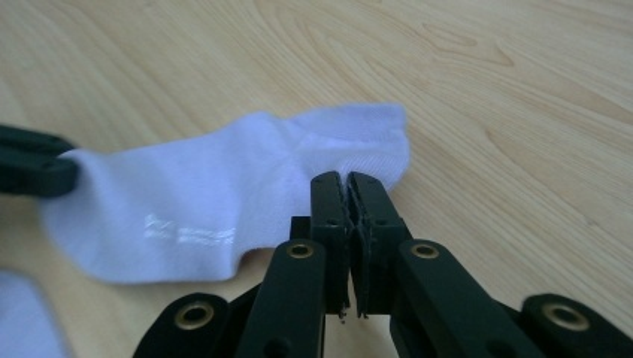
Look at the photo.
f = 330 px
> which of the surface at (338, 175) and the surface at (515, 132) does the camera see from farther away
the surface at (515, 132)
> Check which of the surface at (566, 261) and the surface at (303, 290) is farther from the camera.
the surface at (566, 261)
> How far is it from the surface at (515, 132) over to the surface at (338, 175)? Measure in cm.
~10.6 cm
